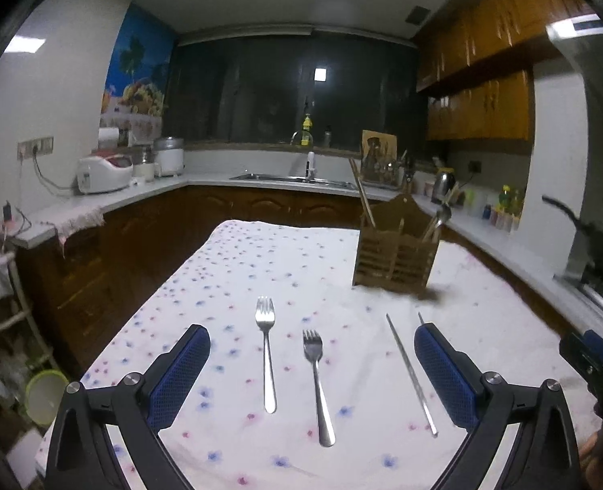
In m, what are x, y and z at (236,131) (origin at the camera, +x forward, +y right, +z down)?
(1.995, -0.585, -1.006)

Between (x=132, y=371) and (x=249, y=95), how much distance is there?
7.374ft

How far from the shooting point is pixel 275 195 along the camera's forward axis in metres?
1.450

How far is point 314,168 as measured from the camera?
184.3cm

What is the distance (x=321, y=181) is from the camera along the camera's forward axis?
1.837 meters

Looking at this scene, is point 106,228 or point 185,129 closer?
point 106,228

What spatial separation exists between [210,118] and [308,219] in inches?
55.84

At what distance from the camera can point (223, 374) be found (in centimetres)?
24.3

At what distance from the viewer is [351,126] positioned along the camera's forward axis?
6.243 feet

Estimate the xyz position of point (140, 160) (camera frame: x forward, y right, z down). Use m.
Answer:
(1.292, -1.042, -0.555)

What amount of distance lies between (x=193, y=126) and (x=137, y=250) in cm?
148.8

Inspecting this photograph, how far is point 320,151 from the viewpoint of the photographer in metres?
1.854

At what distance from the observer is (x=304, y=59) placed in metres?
1.748

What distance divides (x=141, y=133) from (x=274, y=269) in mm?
2023

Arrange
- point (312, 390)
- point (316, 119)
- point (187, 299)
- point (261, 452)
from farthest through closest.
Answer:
point (316, 119)
point (187, 299)
point (312, 390)
point (261, 452)

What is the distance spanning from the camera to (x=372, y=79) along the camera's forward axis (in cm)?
175.9

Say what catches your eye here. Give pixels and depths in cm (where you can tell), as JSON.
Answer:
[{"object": "desk", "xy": [243, 260], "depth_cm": 52.6}, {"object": "spoon", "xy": [443, 214], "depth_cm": 40.6}, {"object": "sink", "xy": [292, 179]}, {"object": "rice cooker", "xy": [103, 174]}]
